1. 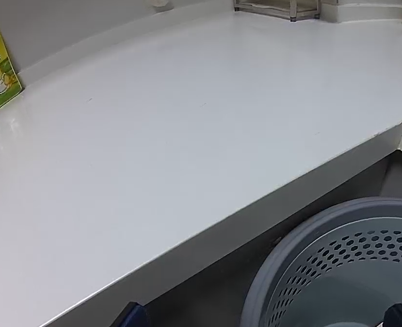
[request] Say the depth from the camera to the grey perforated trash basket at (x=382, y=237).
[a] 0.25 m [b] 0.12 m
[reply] [a]
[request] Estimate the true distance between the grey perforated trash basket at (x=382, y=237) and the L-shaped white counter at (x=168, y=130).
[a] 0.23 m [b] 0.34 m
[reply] [a]
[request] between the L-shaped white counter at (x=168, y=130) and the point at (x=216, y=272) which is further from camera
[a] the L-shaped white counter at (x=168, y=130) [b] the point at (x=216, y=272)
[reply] [a]
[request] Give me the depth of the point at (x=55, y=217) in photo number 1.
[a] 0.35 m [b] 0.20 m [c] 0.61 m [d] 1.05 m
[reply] [b]
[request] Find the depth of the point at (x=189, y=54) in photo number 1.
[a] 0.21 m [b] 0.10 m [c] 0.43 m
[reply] [c]
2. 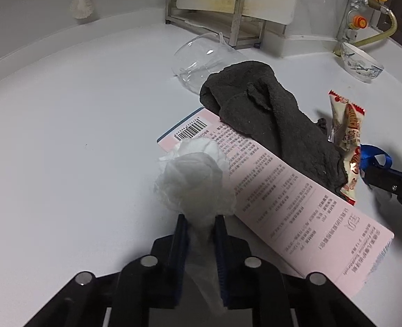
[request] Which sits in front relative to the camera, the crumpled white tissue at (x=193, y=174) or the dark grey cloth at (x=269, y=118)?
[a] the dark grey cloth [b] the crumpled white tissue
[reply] [b]
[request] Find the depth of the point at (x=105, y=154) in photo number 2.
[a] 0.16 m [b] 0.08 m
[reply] [a]
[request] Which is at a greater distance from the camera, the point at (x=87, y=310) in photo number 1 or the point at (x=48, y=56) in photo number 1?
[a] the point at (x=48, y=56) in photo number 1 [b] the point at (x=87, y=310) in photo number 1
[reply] [a]
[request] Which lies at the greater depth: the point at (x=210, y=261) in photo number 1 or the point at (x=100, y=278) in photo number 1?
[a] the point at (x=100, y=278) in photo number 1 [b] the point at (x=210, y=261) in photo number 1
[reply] [b]
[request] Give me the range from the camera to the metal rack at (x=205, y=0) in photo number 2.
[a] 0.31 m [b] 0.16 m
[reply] [a]
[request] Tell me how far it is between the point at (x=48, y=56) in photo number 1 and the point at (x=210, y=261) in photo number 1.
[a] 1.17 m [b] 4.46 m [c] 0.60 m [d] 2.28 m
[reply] [c]
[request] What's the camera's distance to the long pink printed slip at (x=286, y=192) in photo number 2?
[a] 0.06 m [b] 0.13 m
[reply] [b]
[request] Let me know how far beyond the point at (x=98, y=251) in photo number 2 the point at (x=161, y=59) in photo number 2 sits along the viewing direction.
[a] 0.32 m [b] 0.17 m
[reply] [b]
